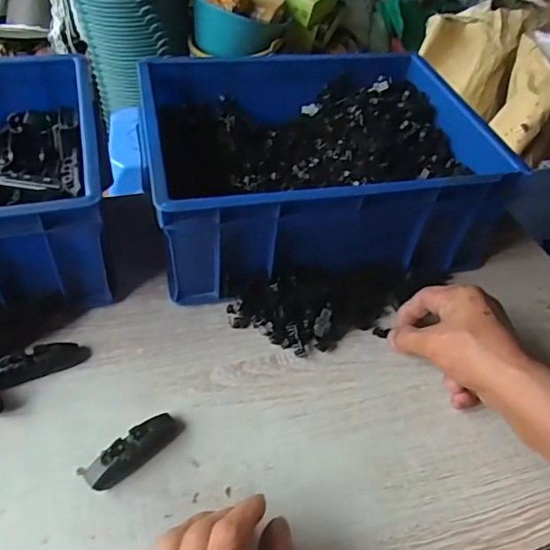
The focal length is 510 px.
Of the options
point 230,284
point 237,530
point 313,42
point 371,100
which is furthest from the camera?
point 313,42

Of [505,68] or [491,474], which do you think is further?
[505,68]

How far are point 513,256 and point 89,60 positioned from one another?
1.35m

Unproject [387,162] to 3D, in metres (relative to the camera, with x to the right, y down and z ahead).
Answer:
(0.118, -0.118, 0.538)

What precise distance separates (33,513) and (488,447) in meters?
0.35

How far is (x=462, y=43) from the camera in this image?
59.35 inches

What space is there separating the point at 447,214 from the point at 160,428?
1.035 feet

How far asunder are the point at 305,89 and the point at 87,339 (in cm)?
38.5

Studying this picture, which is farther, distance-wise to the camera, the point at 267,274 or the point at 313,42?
the point at 313,42

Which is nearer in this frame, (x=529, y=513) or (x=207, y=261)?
(x=529, y=513)

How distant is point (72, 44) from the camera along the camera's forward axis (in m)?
1.46

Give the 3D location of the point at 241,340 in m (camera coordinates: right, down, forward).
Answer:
(-0.030, 0.060, 0.466)

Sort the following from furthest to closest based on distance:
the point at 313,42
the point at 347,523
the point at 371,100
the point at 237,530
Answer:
the point at 313,42 → the point at 371,100 → the point at 347,523 → the point at 237,530

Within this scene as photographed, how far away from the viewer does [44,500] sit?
36.1 centimetres

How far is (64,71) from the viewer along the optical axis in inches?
21.43

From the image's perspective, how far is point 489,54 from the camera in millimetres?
1487

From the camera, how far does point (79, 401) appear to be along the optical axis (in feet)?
1.35

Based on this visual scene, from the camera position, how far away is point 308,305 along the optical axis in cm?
47.1

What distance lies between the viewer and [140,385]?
1.403ft

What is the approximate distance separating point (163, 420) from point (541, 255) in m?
0.45

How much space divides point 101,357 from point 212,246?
13.7 cm

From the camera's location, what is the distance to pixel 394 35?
2.16m

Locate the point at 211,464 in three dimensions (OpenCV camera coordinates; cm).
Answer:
(-4.8, 14.3, 38.6)
